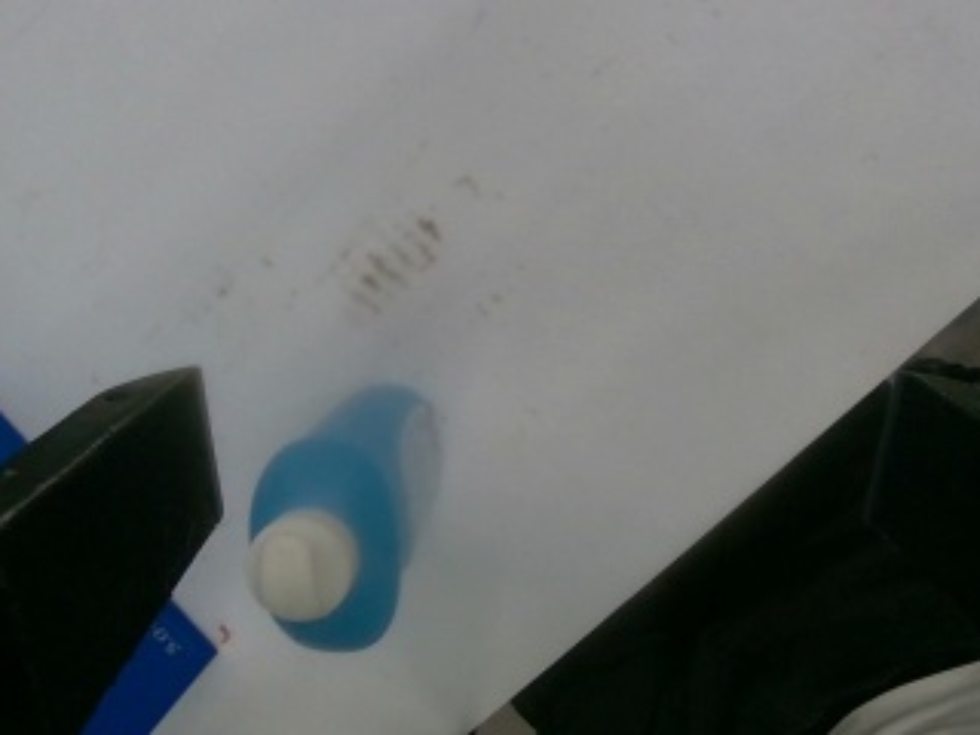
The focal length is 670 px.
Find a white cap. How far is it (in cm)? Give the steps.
Pixel: (301, 561)
Opposite edges: (246, 566), (356, 566)
Size in the image = 356 - 246 = 110 px
True size: about 3.3 cm
Distance = focal length * true size / size in the image = 670 * 3.3 / 110 = 20.1 cm
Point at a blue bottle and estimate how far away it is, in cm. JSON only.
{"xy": [347, 482], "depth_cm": 22.7}
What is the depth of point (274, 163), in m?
0.378
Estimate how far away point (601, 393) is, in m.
0.383
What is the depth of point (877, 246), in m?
0.370
